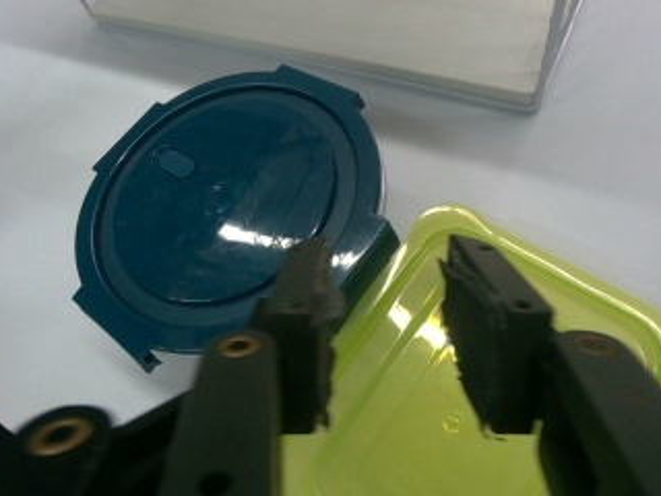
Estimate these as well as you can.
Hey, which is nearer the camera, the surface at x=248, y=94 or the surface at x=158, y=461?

The surface at x=248, y=94 and the surface at x=158, y=461 differ in depth, and the closer of them is the surface at x=158, y=461.

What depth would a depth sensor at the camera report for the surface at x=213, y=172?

The surface at x=213, y=172 sits 212 millimetres from the camera.

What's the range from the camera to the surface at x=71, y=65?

The camera is separated from the surface at x=71, y=65 by 400 millimetres.

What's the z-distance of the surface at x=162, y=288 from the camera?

Measured from the camera, the surface at x=162, y=288 is 192 millimetres away.

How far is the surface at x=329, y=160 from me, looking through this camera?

In this image, the depth of the surface at x=329, y=160 is roughly 201 millimetres.

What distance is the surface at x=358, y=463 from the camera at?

The surface at x=358, y=463 sits 207 millimetres from the camera.

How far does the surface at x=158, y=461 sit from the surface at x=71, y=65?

distance from the surface at x=71, y=65 to the surface at x=158, y=461 is roughly 437 millimetres

